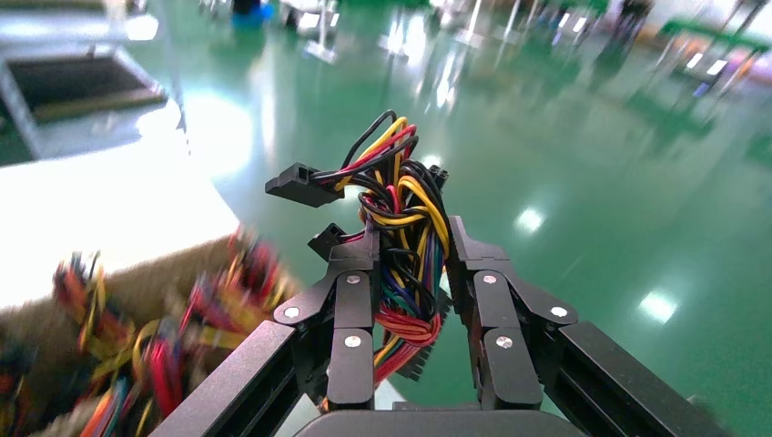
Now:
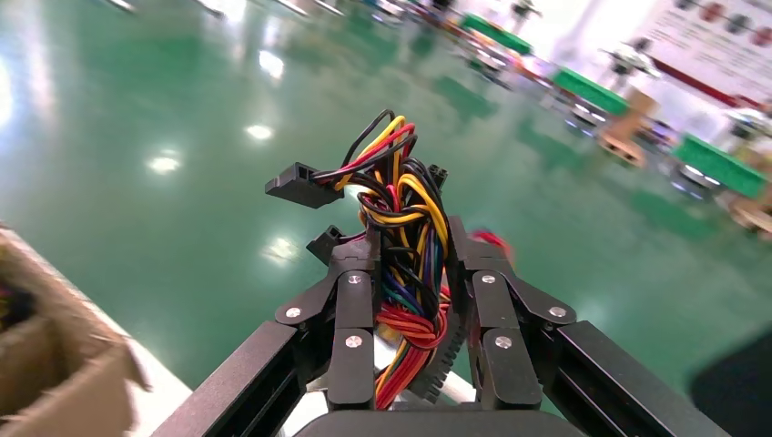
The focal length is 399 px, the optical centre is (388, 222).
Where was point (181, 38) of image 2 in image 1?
[371, 82]
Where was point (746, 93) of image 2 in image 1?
out of view
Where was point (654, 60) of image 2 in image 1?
out of view
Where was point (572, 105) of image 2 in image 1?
out of view
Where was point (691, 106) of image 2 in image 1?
out of view
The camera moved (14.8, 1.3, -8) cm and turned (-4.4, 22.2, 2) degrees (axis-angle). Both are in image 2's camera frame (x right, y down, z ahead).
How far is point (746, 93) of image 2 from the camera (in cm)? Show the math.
Same point in image 1: out of view, so can't triangulate
Depth by eye ≈ 463.6 cm
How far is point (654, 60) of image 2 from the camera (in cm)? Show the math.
Same point in image 1: out of view, so can't triangulate
Depth by eye ≈ 497.8 cm
